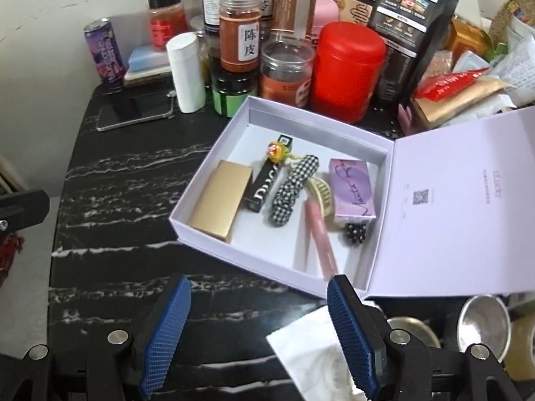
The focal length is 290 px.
Looking at the image, the red canister is positioned relative to the purple carton near [352, 188] in this vertical direction: up.
Centring the purple carton near [352, 188] horizontally in the photo means moving it to the left.
The red canister is placed, relative to the black tube near [263, 188], to the right in this shot.
Sliding the red canister over to the black tube near [263, 188] would move it in the image in this vertical direction: down.
The vertical direction in the picture that takes the open lilac box near [239, 257] to the red canister is up.
Moving the pink tube near [321, 239] over to the open lilac box near [239, 257] requires a horizontal shift in the frame to the left.
